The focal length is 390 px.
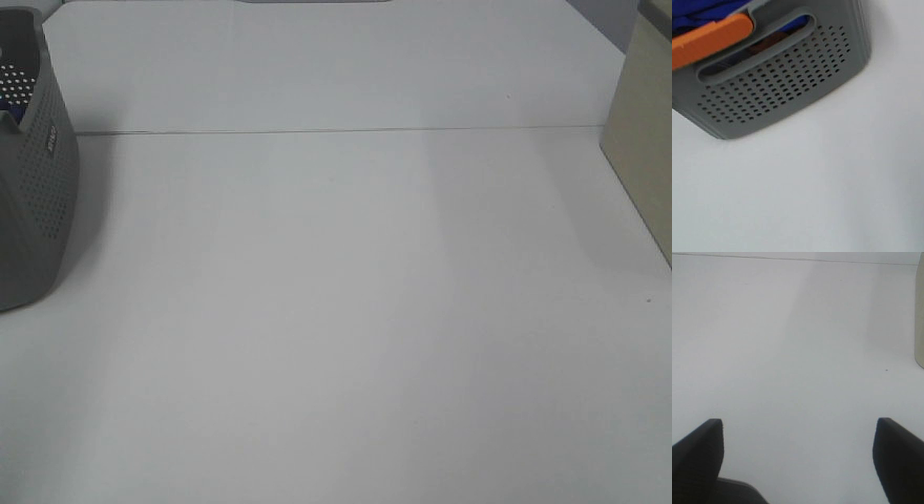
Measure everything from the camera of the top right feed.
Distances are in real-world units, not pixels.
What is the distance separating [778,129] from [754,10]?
195 mm

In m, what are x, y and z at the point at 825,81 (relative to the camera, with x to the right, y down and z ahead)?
(0.032, -0.051, 0.450)

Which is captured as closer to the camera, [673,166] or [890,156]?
[890,156]

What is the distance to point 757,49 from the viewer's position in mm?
378

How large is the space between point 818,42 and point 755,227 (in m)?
0.21

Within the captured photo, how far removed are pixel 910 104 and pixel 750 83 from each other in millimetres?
180

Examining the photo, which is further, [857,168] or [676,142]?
[676,142]

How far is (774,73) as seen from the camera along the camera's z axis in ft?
1.30

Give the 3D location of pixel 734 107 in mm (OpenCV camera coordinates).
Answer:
(-68, -20, 424)

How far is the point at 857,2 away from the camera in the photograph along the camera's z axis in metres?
0.38

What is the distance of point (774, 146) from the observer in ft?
1.55

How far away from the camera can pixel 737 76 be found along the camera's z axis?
1.248ft

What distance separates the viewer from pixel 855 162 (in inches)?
16.97

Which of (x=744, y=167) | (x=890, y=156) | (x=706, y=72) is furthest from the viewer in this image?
(x=744, y=167)

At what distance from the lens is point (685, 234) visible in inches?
18.31

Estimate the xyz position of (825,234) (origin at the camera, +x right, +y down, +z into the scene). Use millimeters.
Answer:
(28, 109, 412)

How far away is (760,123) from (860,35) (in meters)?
0.16

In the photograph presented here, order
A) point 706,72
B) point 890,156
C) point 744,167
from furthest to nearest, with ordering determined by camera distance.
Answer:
point 744,167
point 890,156
point 706,72

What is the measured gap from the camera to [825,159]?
444 millimetres

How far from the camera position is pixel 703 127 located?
452mm

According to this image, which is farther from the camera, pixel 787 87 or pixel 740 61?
pixel 787 87

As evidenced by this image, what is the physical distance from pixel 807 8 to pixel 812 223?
0.721ft
